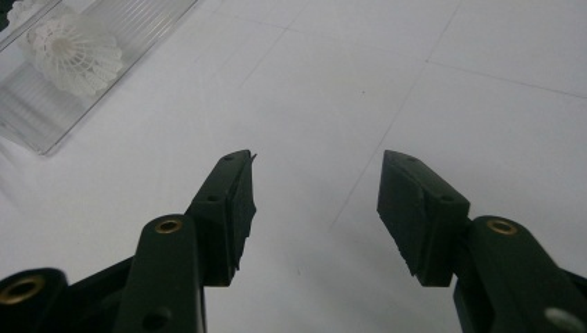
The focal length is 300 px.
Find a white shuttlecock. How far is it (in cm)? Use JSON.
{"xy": [90, 60], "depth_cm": 29.2}
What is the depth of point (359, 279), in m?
0.152
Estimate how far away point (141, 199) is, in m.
0.208
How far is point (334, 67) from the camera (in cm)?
22.4
